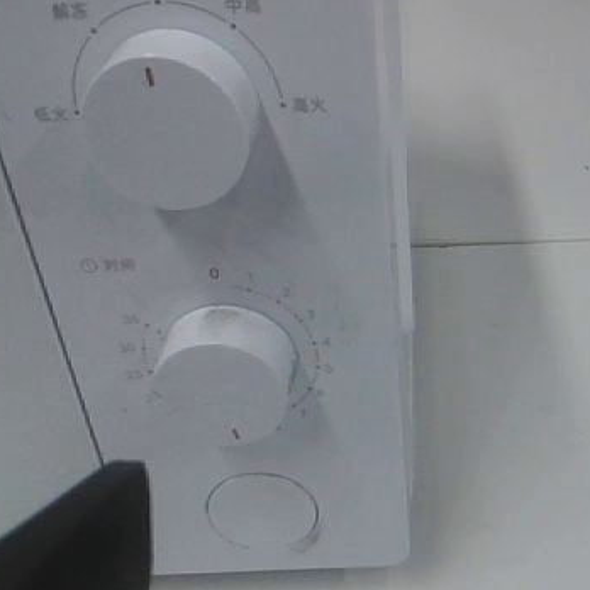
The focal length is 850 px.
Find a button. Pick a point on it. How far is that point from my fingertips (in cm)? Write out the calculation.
Where the fingertips would meet: pixel (414, 526), depth ≈ 12.0 cm
Button: pixel (263, 512), depth ≈ 27.3 cm
Ahead = object depth − fingertip depth = 27.3 − 12.0 = 15.3 cm
Right of the fingertips ≈ -4.8 cm
Down from the fingertips ≈ 3.5 cm
Total distance = √(ahead² + right² + down²) = √(15.3² + (-4.8)² + 3.5²) = 16.4 cm
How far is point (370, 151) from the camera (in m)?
0.21
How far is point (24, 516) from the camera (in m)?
0.27
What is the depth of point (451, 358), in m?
0.41
